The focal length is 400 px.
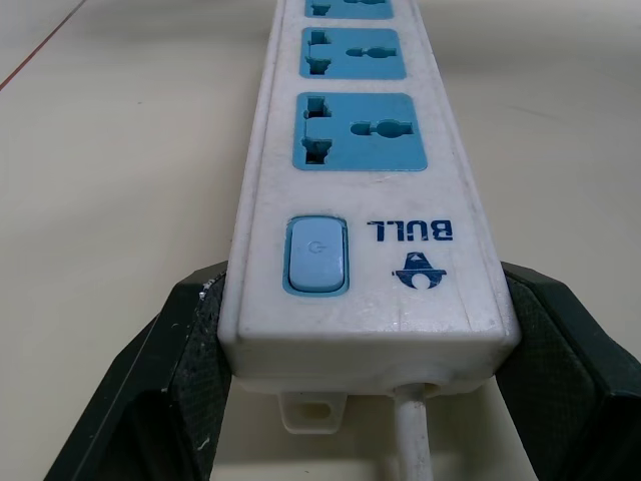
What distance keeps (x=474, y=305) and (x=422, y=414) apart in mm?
24

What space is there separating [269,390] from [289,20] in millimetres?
126

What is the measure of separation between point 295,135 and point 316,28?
0.057m

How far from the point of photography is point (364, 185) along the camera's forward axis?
91mm

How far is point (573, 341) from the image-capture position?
2.44 inches

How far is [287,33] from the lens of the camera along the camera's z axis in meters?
0.135

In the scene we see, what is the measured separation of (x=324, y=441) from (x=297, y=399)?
15mm

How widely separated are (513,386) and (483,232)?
0.102 feet

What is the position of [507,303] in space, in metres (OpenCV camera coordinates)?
(0.035, 0.012, 0.074)

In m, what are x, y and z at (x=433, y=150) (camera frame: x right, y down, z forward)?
(0.028, -0.023, 0.098)

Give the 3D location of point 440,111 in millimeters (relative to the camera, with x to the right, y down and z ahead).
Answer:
(33, -36, 109)

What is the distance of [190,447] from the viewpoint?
63 mm

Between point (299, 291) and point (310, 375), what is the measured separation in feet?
0.057

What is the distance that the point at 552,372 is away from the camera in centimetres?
6.5

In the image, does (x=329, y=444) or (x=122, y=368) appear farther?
(x=329, y=444)

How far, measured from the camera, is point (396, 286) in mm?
75

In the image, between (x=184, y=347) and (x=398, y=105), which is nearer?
(x=184, y=347)

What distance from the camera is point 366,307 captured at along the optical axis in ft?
0.238

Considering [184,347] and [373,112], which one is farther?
[373,112]

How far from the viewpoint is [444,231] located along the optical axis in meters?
0.083

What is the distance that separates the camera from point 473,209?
0.284ft
